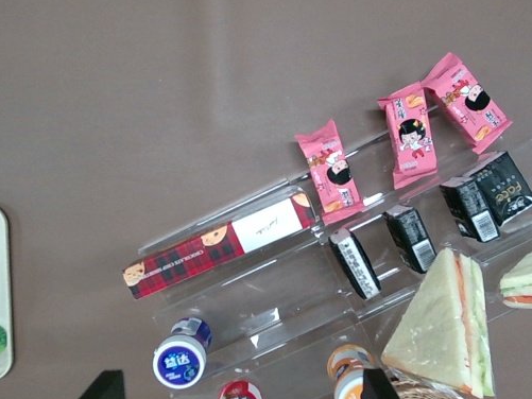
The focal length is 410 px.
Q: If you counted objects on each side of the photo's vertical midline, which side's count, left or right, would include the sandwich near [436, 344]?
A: Right
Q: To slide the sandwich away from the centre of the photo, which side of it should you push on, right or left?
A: Left
